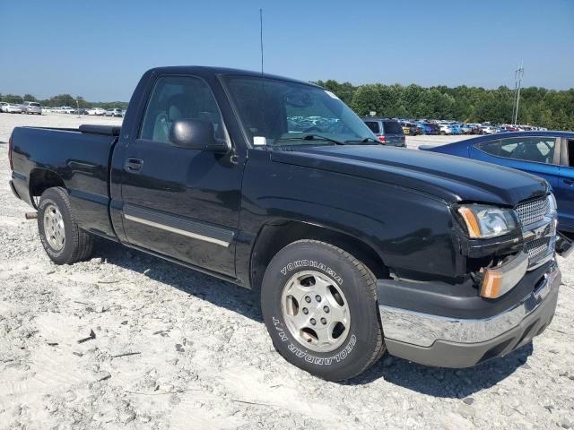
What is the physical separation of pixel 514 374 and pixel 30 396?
2983 millimetres

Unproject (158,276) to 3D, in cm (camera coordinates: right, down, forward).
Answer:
(-127, 61, 475)

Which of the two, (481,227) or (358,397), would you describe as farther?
(358,397)

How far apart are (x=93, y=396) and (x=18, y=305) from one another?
1.64 metres

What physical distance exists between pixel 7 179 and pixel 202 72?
8498mm

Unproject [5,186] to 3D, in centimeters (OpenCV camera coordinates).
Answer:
(-547, -55, 936)

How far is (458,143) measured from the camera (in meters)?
7.64

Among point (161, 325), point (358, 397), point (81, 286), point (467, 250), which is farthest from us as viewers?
point (81, 286)

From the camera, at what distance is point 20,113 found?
55969 millimetres

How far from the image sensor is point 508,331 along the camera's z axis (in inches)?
100

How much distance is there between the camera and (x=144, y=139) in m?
3.88

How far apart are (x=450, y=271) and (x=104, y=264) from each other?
3.76m

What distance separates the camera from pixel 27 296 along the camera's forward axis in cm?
411

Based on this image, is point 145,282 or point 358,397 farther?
point 145,282

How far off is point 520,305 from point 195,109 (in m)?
2.58

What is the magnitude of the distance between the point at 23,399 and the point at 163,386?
0.75 metres

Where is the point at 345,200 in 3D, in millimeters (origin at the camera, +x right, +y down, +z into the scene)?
(325, -82, 2658)

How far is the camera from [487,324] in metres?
2.42

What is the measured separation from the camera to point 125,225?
157 inches

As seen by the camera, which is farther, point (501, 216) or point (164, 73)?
point (164, 73)

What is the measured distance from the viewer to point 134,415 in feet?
8.41

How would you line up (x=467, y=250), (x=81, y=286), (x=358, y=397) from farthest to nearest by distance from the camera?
(x=81, y=286)
(x=358, y=397)
(x=467, y=250)

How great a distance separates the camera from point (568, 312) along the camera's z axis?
4242 millimetres
